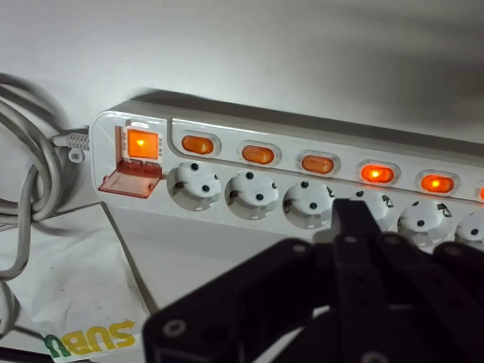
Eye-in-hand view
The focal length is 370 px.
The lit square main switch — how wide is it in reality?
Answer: 0.023 meters
